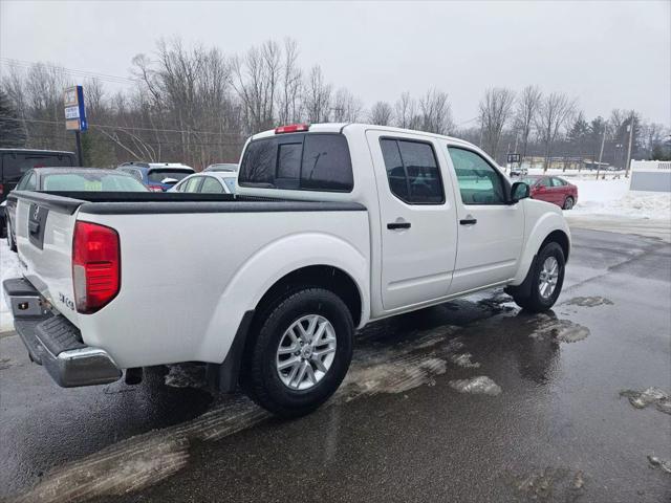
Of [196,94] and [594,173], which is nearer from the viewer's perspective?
[196,94]

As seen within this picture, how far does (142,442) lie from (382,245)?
2.09 meters

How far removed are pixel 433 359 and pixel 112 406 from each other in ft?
8.74

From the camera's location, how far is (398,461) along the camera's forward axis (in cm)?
269

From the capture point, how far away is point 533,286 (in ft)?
17.7

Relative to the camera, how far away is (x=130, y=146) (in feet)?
181

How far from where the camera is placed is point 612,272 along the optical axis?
27.7 feet

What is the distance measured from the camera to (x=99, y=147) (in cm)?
4250

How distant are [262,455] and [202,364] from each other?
2.53 ft

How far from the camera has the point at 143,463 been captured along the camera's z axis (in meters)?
2.62

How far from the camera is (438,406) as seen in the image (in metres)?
3.35

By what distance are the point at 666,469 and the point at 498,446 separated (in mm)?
945

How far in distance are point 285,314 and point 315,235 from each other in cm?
56

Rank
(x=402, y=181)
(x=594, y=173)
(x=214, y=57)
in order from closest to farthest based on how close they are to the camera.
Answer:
(x=402, y=181), (x=214, y=57), (x=594, y=173)

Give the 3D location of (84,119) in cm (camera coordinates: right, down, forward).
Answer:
(-676, -354, 1230)

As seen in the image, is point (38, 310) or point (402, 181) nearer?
point (38, 310)

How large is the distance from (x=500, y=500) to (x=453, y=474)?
0.28 meters

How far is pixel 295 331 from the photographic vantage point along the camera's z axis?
10.2 feet

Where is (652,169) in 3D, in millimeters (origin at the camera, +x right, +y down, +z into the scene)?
(20903, -5424, 30094)

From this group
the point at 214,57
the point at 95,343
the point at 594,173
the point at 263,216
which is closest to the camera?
the point at 95,343

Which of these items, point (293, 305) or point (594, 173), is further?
point (594, 173)

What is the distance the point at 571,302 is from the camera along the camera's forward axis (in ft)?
20.7

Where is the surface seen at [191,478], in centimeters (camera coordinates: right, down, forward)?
(-79, 125, 251)
